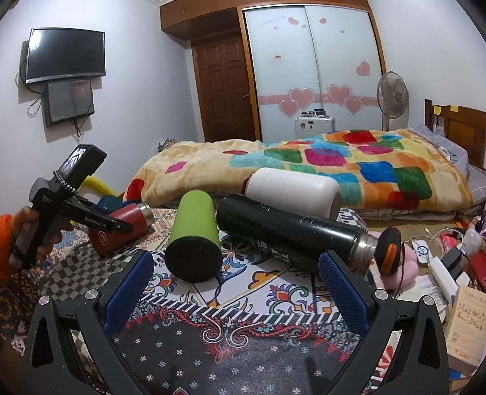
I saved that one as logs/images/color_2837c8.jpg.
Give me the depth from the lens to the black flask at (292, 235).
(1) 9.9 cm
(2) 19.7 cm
2
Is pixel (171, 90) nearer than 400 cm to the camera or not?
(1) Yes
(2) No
1
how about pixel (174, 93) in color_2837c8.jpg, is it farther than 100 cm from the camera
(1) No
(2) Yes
2
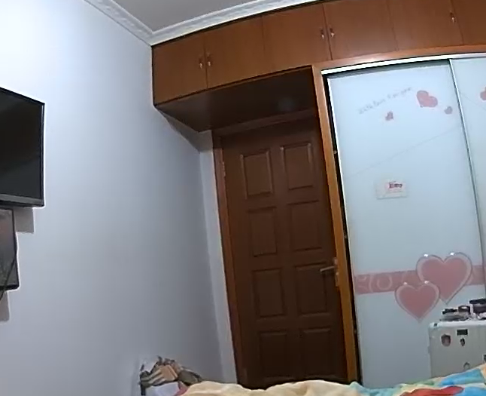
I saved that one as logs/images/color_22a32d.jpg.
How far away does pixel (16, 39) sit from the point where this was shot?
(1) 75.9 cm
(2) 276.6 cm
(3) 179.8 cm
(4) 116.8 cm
3
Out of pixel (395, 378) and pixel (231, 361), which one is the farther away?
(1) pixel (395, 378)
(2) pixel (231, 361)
2
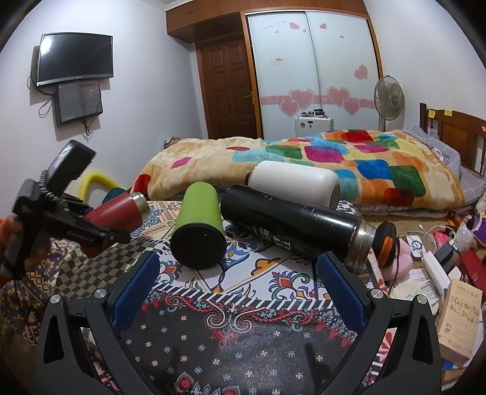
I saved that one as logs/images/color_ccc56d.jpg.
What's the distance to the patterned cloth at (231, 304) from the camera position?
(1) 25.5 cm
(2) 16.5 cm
2
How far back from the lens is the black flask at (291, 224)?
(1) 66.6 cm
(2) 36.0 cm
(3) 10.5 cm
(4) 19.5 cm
4
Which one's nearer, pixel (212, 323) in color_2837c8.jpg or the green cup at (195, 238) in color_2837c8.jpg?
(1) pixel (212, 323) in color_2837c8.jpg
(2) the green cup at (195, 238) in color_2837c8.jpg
1
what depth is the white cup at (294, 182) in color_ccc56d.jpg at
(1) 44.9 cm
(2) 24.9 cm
2
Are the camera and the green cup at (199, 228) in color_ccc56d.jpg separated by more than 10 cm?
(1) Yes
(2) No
1
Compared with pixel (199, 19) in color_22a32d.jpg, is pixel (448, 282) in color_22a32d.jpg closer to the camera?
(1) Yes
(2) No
1
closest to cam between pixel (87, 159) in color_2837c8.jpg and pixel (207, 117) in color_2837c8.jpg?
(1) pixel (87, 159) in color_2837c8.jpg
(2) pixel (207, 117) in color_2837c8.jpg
1
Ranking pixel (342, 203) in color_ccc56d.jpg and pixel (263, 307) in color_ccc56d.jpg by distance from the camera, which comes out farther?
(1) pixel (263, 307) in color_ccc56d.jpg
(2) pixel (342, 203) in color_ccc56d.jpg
2
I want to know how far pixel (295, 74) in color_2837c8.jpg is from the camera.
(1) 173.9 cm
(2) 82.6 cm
1
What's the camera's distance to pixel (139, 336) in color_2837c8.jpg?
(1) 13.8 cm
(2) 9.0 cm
1
